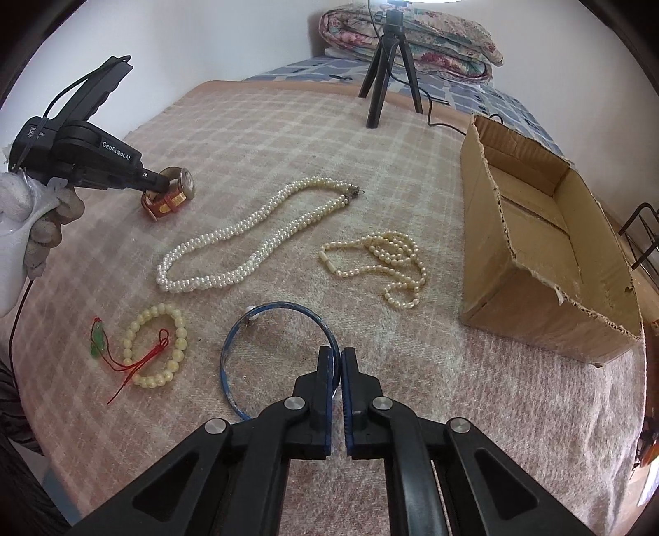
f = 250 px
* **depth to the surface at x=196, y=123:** 0.308 m.
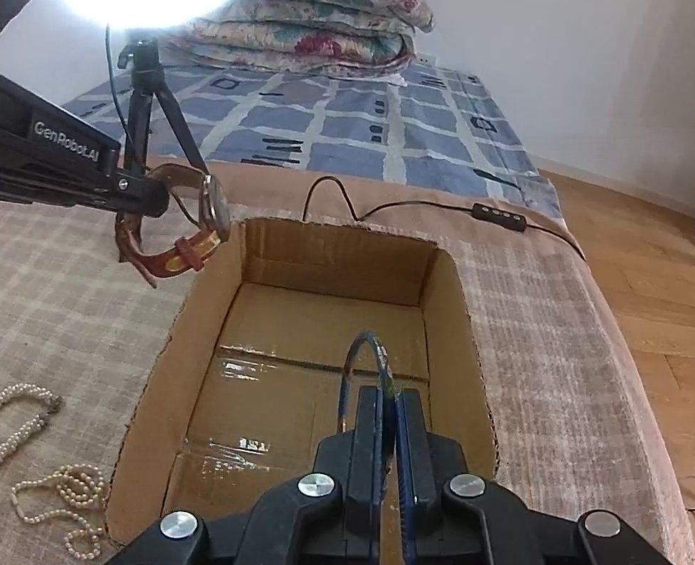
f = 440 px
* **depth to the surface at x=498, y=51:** 1.328 m.
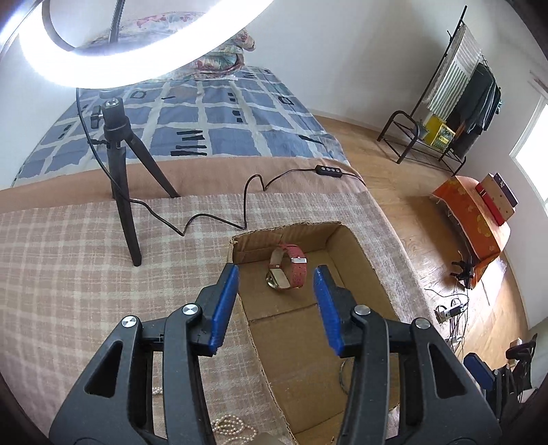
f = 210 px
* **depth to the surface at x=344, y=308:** 0.079 m.
